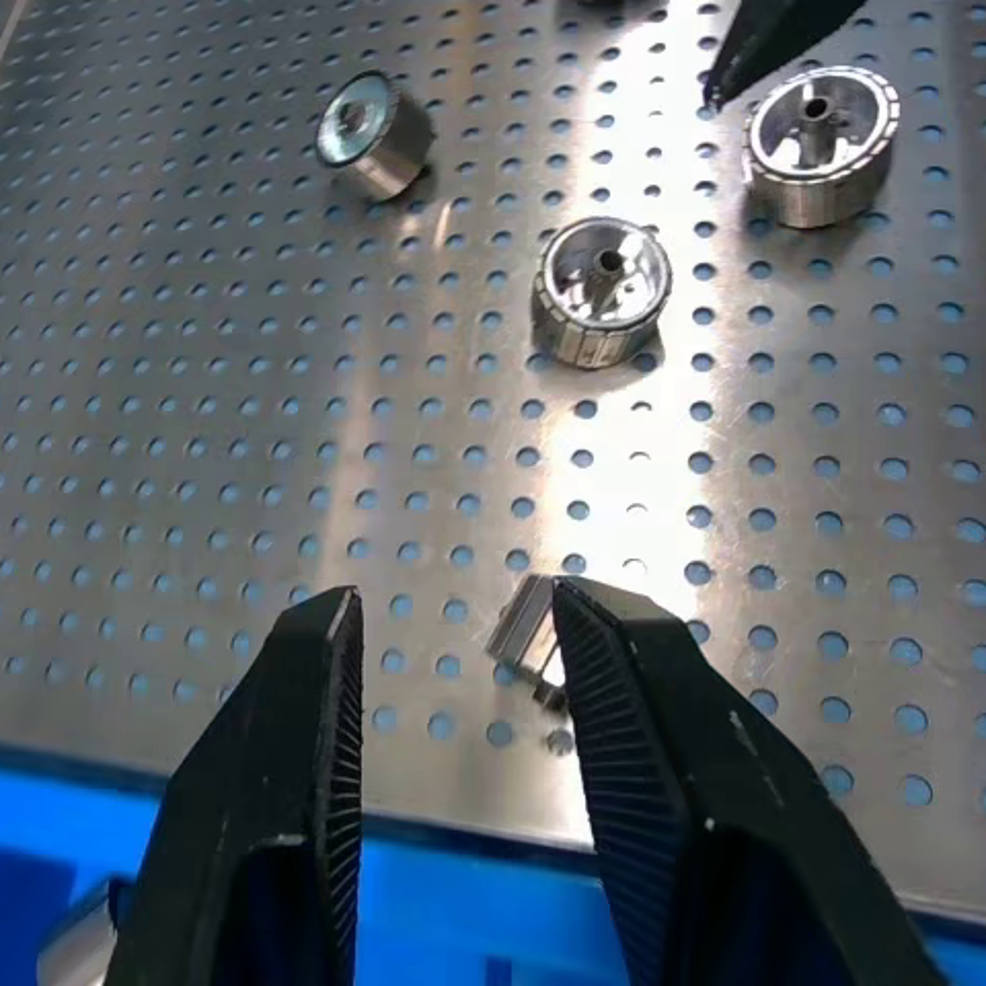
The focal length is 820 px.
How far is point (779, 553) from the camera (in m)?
0.214
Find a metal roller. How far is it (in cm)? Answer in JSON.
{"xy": [820, 134], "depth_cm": 23.6}
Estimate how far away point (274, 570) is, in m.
0.256
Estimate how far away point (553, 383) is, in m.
0.251
